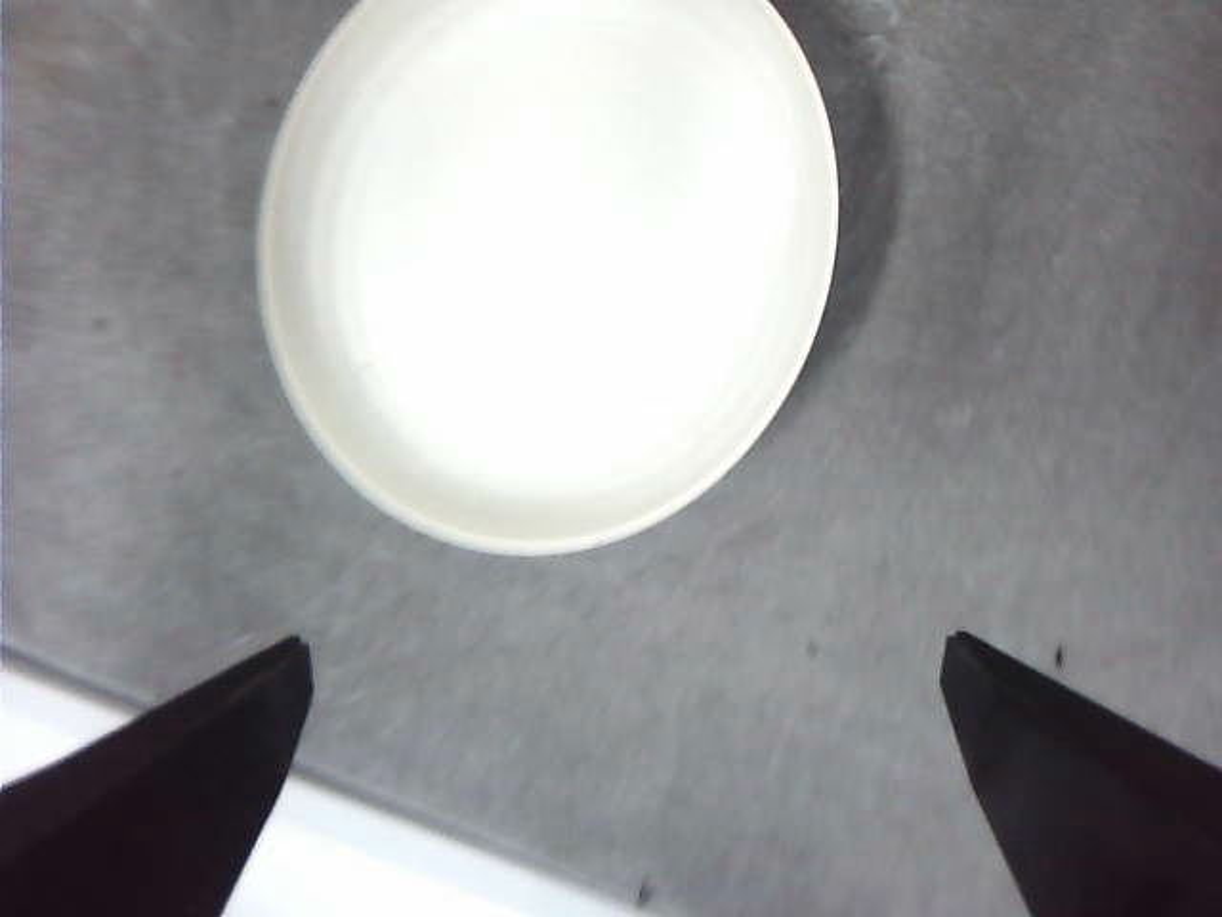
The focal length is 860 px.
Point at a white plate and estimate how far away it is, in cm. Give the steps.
Location: (550, 258)
Edge pixels: (258, 277), (831, 277)
Apparent size = 831 - 258 = 573 px
Physical size: about 19.9 cm
Distance from the camera = focal length * physical size / apparent size = 860 * 19.9 / 573 = 29.9 cm
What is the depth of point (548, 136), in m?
0.303
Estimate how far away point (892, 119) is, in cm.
27.7
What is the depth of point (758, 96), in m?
0.269
